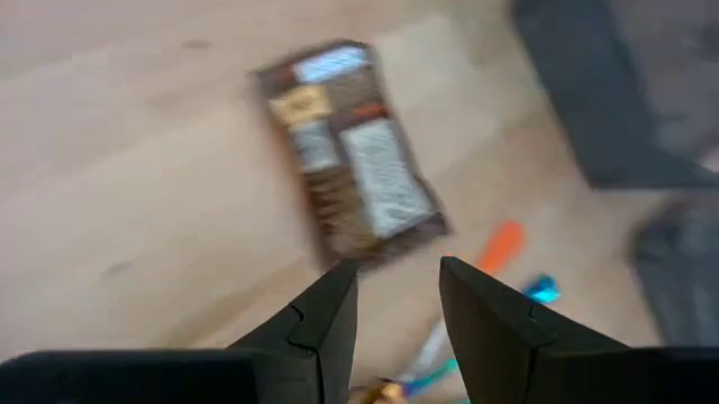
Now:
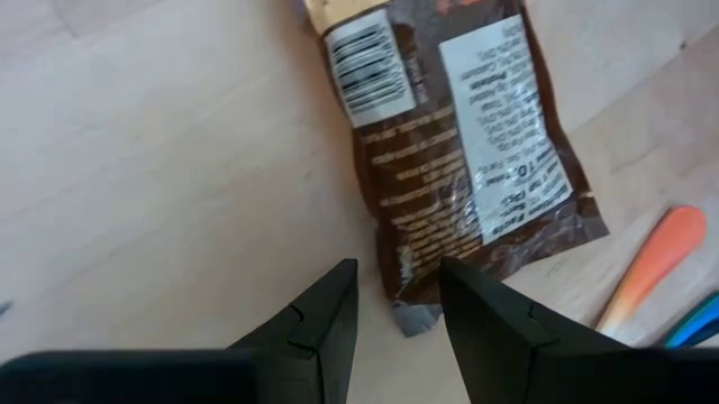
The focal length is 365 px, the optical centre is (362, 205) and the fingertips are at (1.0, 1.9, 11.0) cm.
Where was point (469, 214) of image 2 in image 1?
[369, 221]
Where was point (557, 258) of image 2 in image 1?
[423, 248]
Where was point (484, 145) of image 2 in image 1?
[375, 183]
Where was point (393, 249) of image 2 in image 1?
[327, 235]
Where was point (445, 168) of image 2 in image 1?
[352, 195]
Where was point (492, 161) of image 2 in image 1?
[381, 191]
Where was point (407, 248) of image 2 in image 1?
[334, 234]
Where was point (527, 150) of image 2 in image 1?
[402, 186]
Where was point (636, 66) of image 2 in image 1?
[469, 141]
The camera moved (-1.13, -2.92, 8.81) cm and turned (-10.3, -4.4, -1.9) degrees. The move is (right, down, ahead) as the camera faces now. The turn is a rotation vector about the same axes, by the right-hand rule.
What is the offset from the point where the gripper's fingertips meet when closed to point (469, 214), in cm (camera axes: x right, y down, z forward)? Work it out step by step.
Match in image 1: (369, 221)
Lens distortion: small
Without the rotation = (369, 221) rotated by (10.3, 4.4, 1.9) degrees = (398, 156)
Disparity in x = 398 - 469 = -71 px
Pixels from centre = 398 - 362 = 36 px
Depth = (focal length × move right - pixels from centre × move ahead) / disparity = (365 × (-1.13) - 36 × 8.81) / (-71) = (-412.45 - 317.16) / (-71) = -729.61 / (-71) = 10.3 cm
Right of the camera = (x - centre x) × depth / focal length = (469 - 362) × 10.3 / 365 = 3.0 cm
Down from the camera = (y - centre y) × depth / focal length = (214 - 205) × 10.3 / 365 = 0.3 cm
From the fingertips = (right, down, depth) - fingertips = (3.0, 0.3, 10.3) - (1.0, 1.9, 11.0) = (2.0, -1.6, -0.7) cm
Between the fingers? maybe
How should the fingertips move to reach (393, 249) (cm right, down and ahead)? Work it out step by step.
Match in image 1: (327, 235)
Lens distortion: small
Without the rotation = (327, 235) rotated by (10.3, 4.4, 1.9) degrees = (355, 168)
Disparity in y = 168 - 249 = -81 px
Pixels from centre = 168 - 205 = -37 px
Depth = (focal length × move down - pixels from centre × move ahead) / disparity = (365 × (-2.92) - (-37) × 8.81) / (-81) = (-1065.8 - (-325.97)) / (-81) = -739.83 / (-81) = 9.1 cm
Right of the camera = (x - centre x) × depth / focal length = (393 - 362) × 9.1 / 365 = 0.8 cm
Down from the camera = (y - centre y) × depth / focal length = (249 - 205) × 9.1 / 365 = 1.1 cm
From the fingertips = (right, down, depth) - fingertips = (0.8, 1.1, 9.1) - (1.0, 1.9, 11.0) = (-0.2, -0.8, -1.9) cm
Between the fingers? maybe
